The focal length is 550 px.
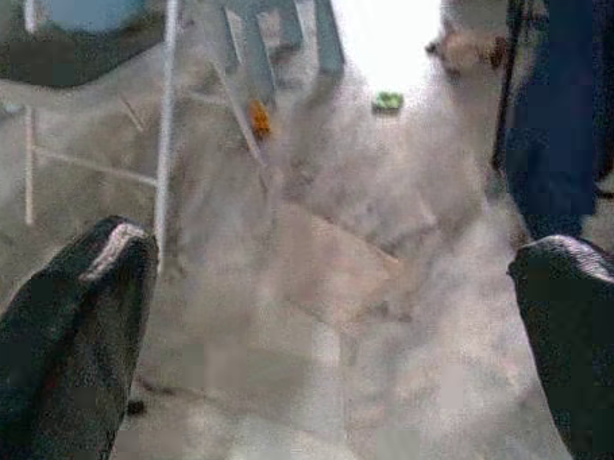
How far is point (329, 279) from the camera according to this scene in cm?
109.9

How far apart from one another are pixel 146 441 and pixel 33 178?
2.374ft

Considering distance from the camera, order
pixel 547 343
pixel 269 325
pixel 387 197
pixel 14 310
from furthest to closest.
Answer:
1. pixel 387 197
2. pixel 269 325
3. pixel 547 343
4. pixel 14 310

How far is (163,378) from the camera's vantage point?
970 mm

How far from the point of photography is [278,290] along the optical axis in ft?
3.574

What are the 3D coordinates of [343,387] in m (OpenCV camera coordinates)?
(0.060, 0.266, 0.926)

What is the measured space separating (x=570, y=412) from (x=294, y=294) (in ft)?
3.287

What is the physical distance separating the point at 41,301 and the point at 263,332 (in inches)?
38.08

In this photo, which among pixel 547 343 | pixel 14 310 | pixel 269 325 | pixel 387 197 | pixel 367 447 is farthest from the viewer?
pixel 387 197

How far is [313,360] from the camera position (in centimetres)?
96.7

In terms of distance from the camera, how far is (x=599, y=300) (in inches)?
3.06

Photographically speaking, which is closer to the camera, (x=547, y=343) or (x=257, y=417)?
(x=547, y=343)

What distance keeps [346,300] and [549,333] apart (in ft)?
3.199

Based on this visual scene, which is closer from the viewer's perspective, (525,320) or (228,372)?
(525,320)

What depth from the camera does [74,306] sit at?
6.8cm

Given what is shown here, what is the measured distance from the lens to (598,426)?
3.08 inches

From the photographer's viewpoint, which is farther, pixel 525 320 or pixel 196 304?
pixel 196 304

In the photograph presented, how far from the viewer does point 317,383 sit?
934 mm

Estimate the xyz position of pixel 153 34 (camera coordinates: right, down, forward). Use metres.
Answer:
(-0.301, -0.382, 1.061)

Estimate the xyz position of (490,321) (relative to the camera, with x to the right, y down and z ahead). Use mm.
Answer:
(326, 164, 990)

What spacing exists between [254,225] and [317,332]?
33.1cm

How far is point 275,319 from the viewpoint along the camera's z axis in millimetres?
1039
